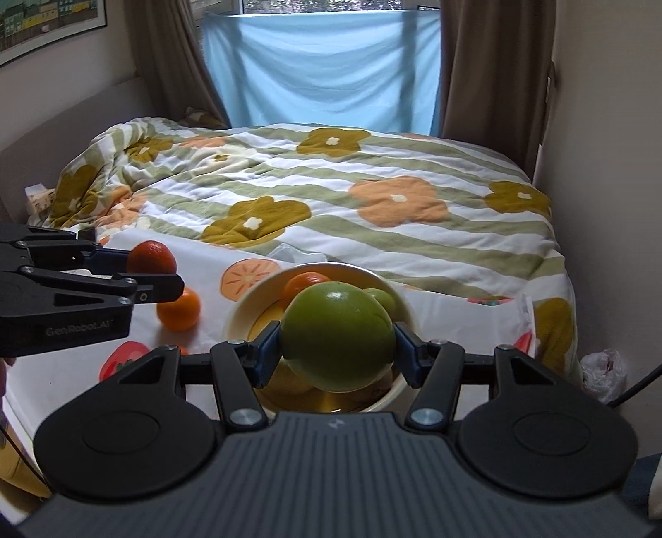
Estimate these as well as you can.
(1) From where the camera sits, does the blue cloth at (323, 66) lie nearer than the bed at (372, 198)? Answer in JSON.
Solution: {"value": false}
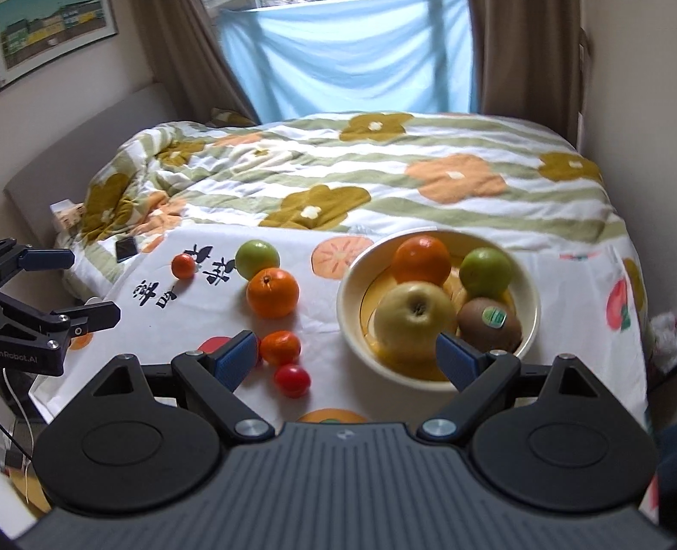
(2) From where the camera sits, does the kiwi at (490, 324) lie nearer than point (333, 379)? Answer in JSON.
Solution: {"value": true}
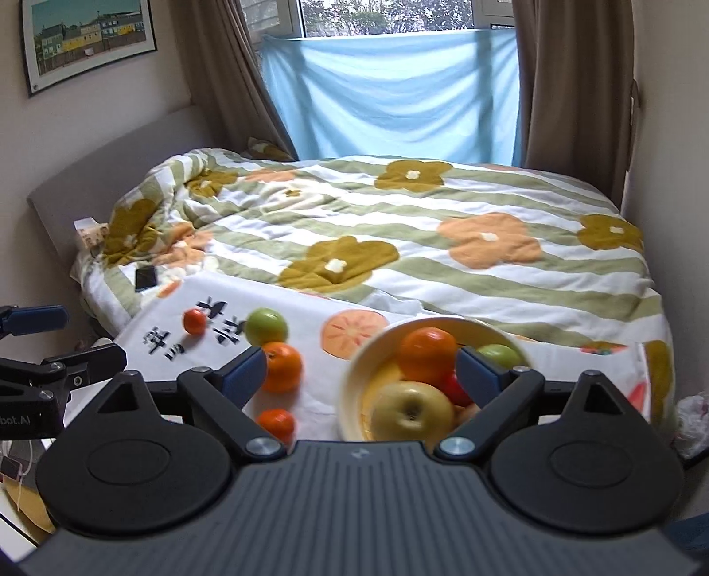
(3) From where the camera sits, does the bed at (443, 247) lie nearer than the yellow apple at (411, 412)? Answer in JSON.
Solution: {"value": false}
